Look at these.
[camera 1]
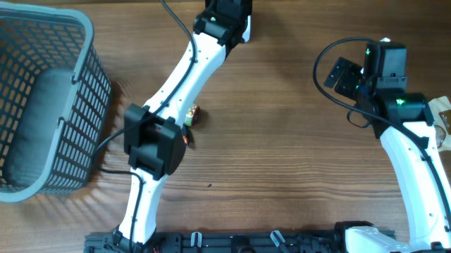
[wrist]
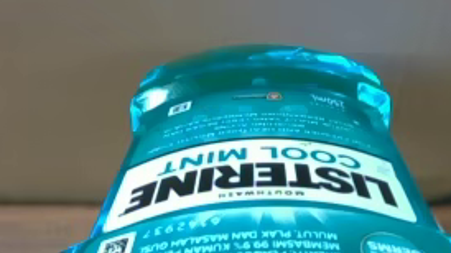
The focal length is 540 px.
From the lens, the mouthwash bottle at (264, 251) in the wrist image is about 6.9cm away.
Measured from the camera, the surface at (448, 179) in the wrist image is 34.3cm away.
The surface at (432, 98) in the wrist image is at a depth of 28.5cm.
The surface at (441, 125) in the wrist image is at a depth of 30.1cm.
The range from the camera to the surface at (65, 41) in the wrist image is 28.2cm.
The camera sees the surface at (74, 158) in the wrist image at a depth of 36.7cm.
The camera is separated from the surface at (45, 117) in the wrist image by 33.4cm.
